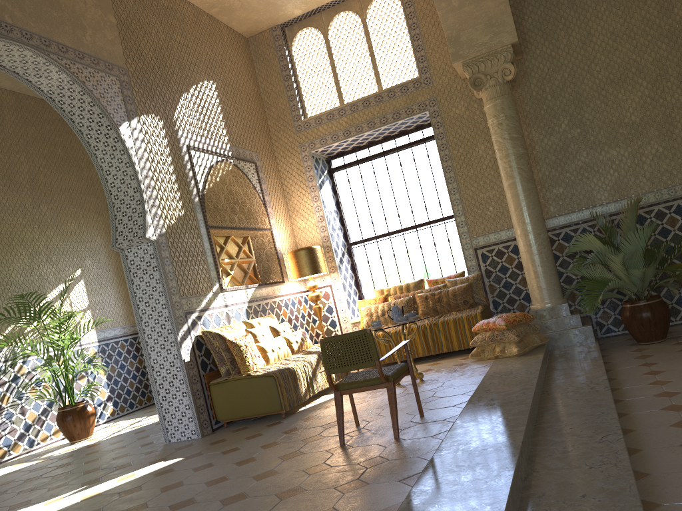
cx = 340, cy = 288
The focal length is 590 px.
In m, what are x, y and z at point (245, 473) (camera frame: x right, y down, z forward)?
(-1.02, 1.98, 6.32)

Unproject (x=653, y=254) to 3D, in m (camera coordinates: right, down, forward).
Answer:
(5.28, -0.57, 9.95)

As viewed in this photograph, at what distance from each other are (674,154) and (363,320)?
6635mm

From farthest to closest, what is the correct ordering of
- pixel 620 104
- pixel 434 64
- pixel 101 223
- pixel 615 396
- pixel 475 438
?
1. pixel 101 223
2. pixel 434 64
3. pixel 620 104
4. pixel 615 396
5. pixel 475 438

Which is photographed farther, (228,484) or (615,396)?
(615,396)

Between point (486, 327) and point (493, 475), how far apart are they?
567 centimetres

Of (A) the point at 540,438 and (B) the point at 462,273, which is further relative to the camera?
(B) the point at 462,273

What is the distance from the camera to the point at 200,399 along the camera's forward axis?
9188mm

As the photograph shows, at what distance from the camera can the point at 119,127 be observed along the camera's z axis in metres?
8.89

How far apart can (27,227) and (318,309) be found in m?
6.76

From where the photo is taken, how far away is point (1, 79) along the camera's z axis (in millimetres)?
12932

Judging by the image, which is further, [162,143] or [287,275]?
[287,275]

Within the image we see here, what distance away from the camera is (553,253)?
11.7 meters

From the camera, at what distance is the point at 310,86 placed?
13562mm

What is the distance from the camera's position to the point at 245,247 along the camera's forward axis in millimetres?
12118

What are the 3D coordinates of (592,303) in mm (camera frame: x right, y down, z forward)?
(4264, 249, 10001)

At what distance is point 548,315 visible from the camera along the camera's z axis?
426 inches

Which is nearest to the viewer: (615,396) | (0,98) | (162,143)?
(615,396)

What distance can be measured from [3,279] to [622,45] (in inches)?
514

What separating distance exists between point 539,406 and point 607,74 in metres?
7.35

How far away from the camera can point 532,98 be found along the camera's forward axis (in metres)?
11.6

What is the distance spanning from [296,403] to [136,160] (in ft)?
14.8

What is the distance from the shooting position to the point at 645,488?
451 centimetres
